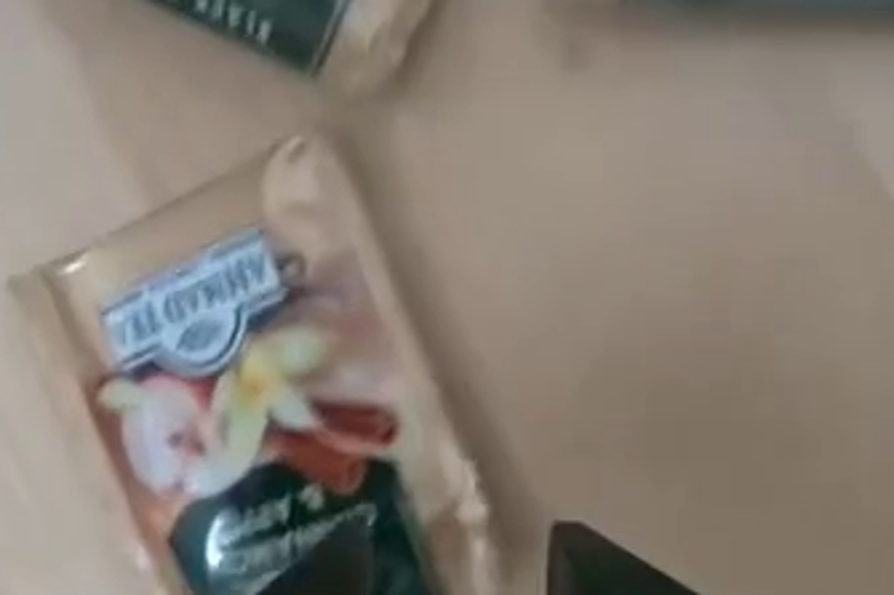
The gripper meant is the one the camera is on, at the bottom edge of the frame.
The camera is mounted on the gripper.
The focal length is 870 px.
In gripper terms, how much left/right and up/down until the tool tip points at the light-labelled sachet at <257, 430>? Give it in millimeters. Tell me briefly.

You'd go 31 millimeters left and 6 millimeters up.

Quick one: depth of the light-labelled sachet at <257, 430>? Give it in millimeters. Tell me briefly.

139 millimeters.

